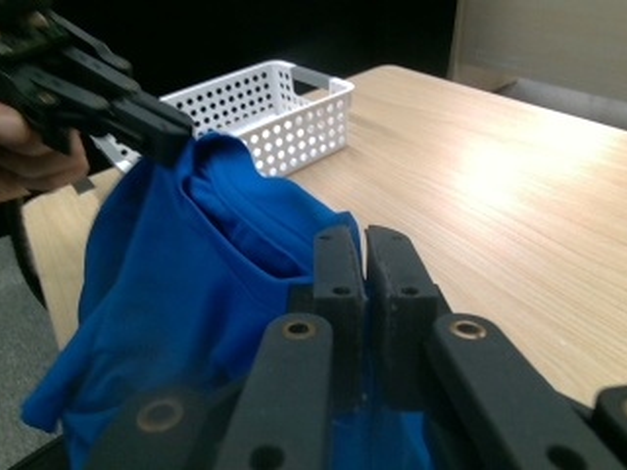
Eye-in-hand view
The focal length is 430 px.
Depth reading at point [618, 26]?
Looks like 129 cm.

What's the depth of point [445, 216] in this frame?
Point [445, 216] sits about 40 cm away.

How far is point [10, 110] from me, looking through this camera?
About 21 cm from the camera.

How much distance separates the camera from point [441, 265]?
Depth: 35 cm.

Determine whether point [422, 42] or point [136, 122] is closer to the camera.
The closer one is point [136, 122].

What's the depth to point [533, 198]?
That's 40 cm.

